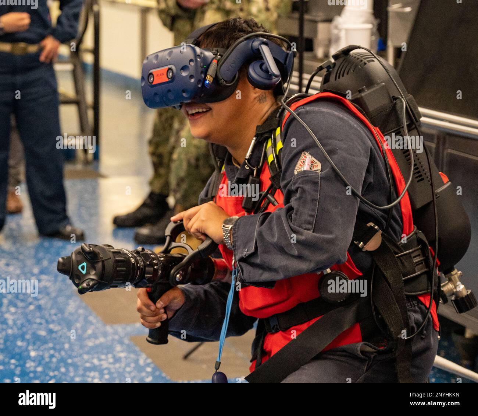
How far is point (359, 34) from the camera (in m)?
3.514
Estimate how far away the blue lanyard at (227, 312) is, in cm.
189.3
